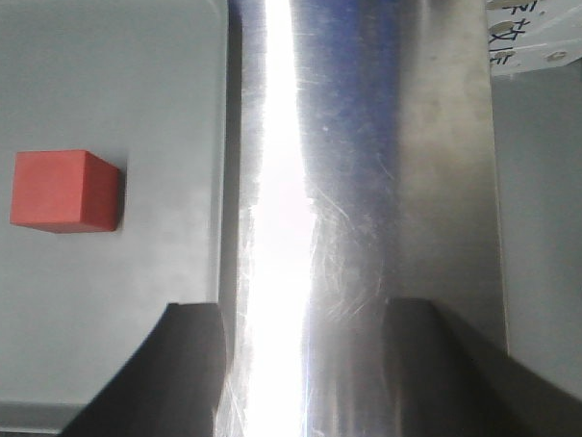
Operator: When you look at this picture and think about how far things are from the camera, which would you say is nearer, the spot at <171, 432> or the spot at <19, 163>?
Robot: The spot at <171, 432>.
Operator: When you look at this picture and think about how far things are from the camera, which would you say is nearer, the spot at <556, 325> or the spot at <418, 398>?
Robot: The spot at <418, 398>.
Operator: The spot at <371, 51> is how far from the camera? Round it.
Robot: 0.26m.
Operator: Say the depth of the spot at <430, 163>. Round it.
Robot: 0.25m.
